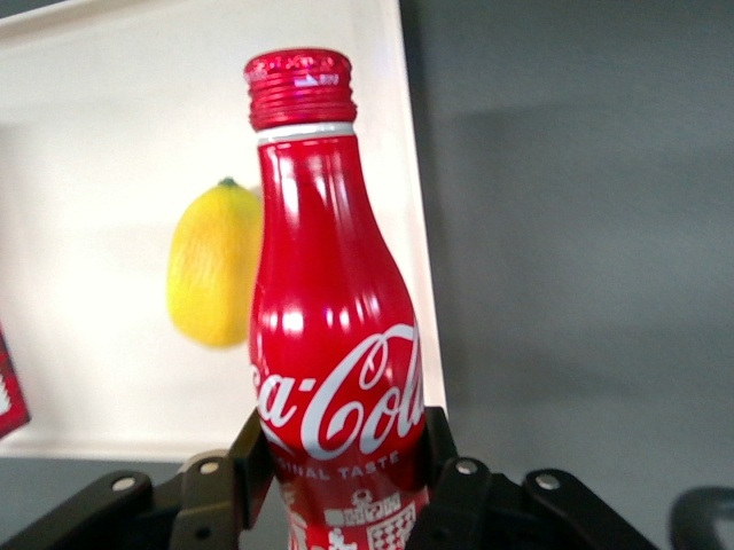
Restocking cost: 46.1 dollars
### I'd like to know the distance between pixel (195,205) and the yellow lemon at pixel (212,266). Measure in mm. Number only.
29

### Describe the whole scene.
A black gripper is around a red Coca-Cola bottle with a red cap. Behind it, a yellow lemon lies in a white tray on a grey surface, and part of a red item shows at the left edge.

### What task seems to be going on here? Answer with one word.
Grasping

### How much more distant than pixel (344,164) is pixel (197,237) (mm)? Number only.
80

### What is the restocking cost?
The restocking cost is 46.1 dollars.

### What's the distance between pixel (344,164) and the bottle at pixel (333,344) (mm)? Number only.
43

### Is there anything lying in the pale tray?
Yes, there is.

